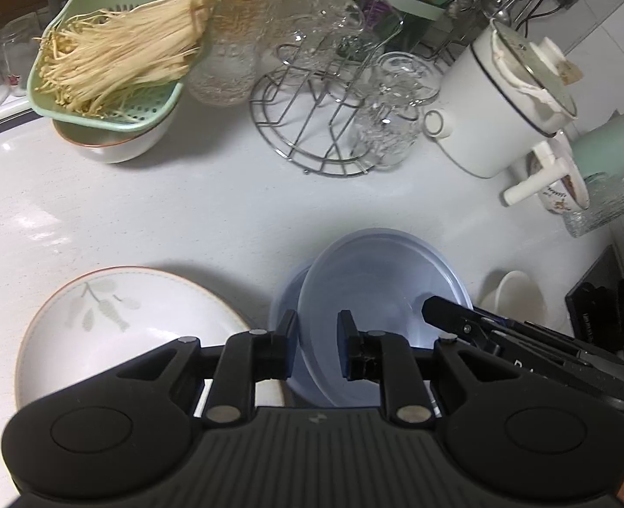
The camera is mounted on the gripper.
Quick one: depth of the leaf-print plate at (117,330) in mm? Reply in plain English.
195 mm from the camera.

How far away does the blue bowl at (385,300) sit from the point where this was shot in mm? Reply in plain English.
Roughly 210 mm.

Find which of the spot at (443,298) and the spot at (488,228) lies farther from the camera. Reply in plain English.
Looks like the spot at (488,228).

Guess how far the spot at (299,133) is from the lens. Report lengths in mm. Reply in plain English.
Around 329 mm.

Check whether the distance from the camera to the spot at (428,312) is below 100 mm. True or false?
false

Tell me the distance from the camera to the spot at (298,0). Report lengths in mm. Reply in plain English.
Roughly 239 mm from the viewpoint.

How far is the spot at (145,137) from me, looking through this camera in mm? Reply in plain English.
Approximately 203 mm.

